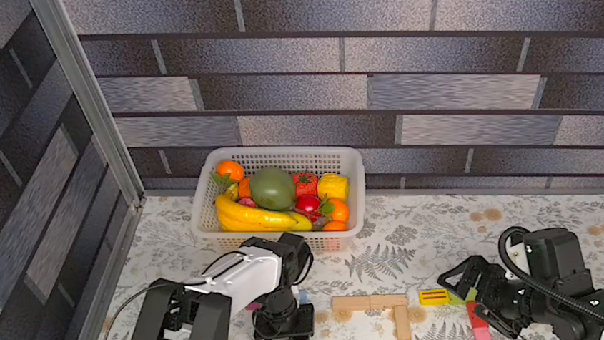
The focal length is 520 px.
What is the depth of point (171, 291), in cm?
56.7
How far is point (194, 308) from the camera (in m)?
0.585
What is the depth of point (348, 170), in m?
1.177
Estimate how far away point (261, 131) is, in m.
1.148
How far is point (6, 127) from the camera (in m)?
0.822
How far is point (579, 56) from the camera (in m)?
1.015
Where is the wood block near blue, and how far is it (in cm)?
(402, 315), 101.7 cm
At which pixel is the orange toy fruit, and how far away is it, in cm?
(233, 169), 115.1 cm
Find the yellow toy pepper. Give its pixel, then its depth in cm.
(336, 186), 116.0 cm
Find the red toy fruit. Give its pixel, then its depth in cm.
(309, 185), 116.6 cm
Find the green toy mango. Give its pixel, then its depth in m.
(273, 189), 1.103 m
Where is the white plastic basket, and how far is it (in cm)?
(349, 161), 117.1 cm
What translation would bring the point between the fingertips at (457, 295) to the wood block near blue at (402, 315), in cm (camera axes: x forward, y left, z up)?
18.4, 7.4, -5.9
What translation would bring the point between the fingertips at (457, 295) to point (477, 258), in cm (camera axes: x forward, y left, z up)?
-8.8, -1.1, 6.2
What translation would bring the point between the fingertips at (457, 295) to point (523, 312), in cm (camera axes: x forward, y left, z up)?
-13.4, -6.3, -0.9
